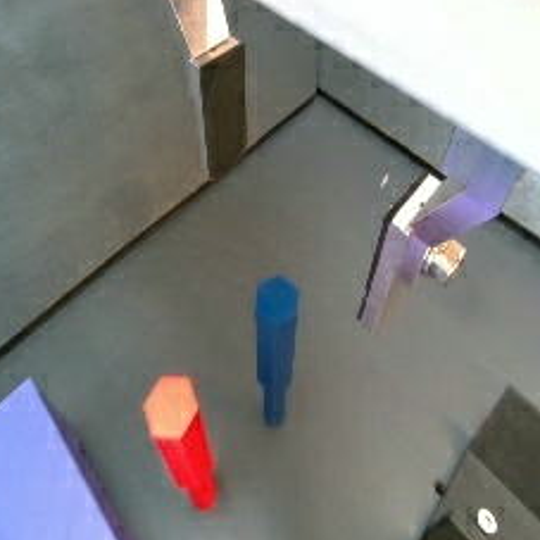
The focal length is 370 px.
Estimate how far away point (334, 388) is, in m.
0.265
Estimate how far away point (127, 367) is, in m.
0.272
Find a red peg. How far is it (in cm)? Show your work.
Pixel: (174, 422)
Edges: (159, 449), (205, 437)
Apparent size = sqrt((205 - 159)**2 + (449 - 437)**2) = 48 px
Real size ~ 2.1 cm
Distance = focal length * real size / apparent size = 370 * 2.1 / 48 = 16.2 cm
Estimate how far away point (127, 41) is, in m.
0.309
